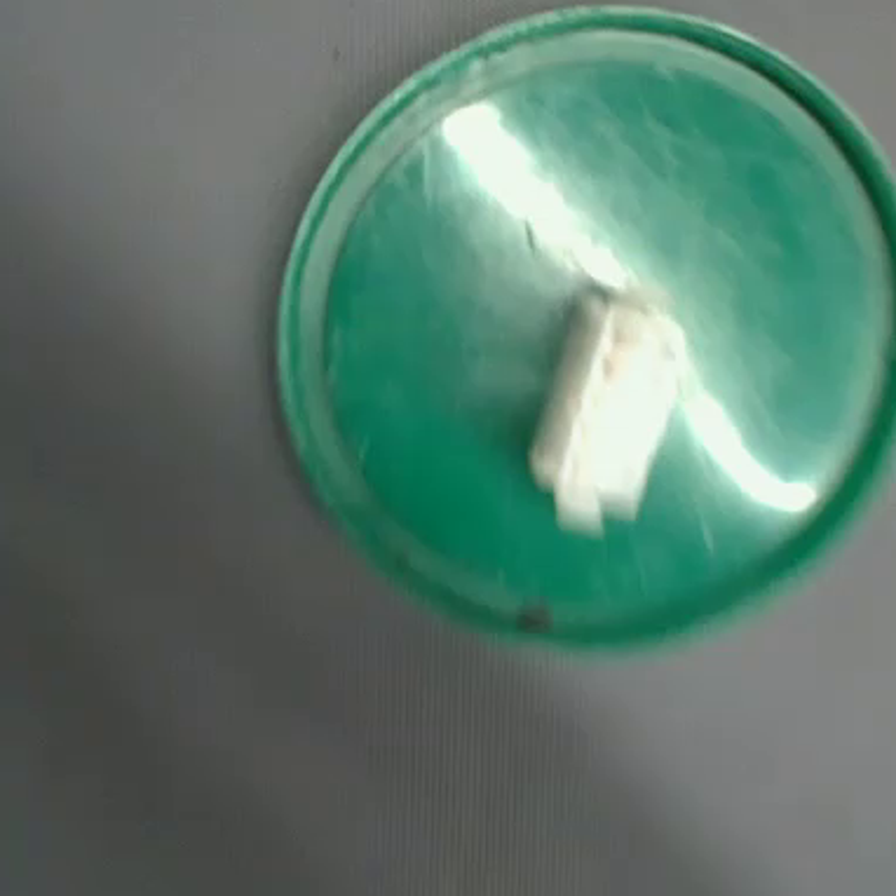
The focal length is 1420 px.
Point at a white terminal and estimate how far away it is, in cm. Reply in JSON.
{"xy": [606, 411], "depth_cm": 18.4}
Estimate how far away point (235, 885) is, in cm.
21.3
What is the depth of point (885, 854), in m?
0.231
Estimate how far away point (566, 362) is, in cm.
19.6
